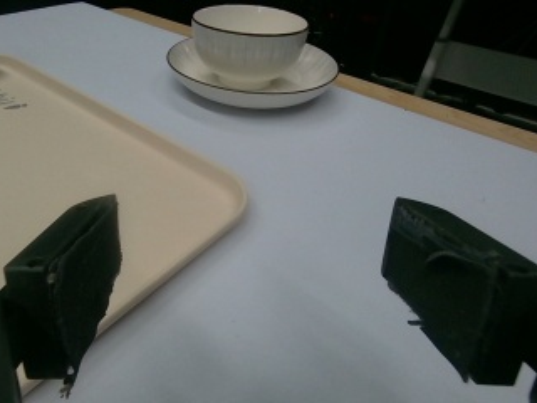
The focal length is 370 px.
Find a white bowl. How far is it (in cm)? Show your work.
Location: (249, 37)
Edges: (197, 47), (302, 47)
Apparent size = 302 - 197 = 105 px
Actual size ≈ 9.8 cm
Depth = focal length × actual size / apparent size = 370 × 9.8 / 105 = 34.5 cm
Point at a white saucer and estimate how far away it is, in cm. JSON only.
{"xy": [289, 94], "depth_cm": 32.7}
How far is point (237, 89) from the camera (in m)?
0.329
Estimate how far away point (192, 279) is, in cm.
20.3
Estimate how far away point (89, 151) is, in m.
0.290
